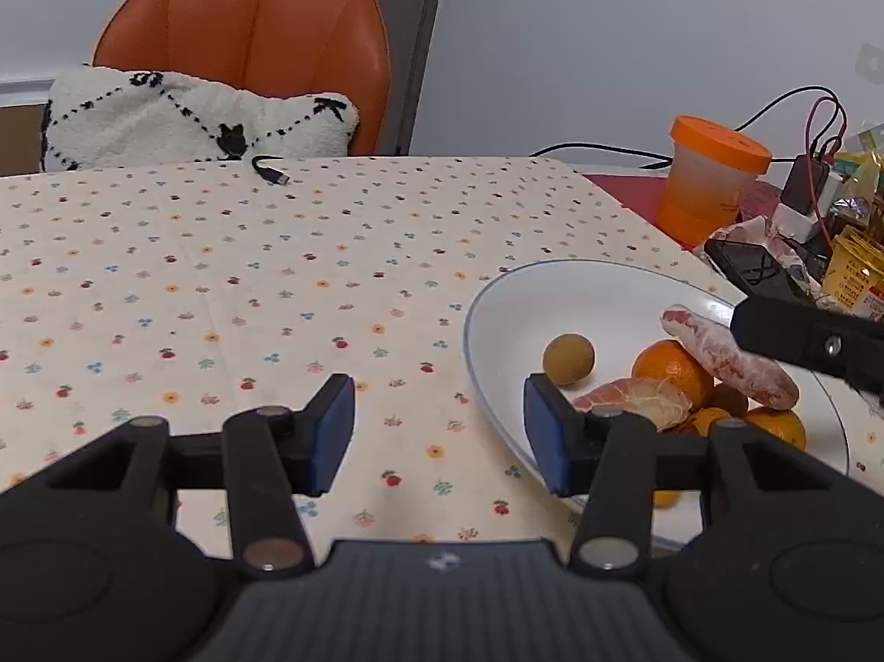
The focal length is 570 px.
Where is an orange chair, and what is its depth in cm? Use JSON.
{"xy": [252, 46], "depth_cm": 85.1}
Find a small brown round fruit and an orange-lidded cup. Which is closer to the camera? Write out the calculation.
Small brown round fruit: at (569, 359), depth ≈ 27.5 cm
Orange-lidded cup: at (713, 180), depth ≈ 47.8 cm
Comparison: 27.5 < 47.8
Closer to the camera: small brown round fruit
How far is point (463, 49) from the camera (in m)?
1.636
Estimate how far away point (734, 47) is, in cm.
89.2
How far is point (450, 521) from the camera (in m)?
0.207
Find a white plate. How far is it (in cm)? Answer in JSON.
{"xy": [571, 288], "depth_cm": 32.7}
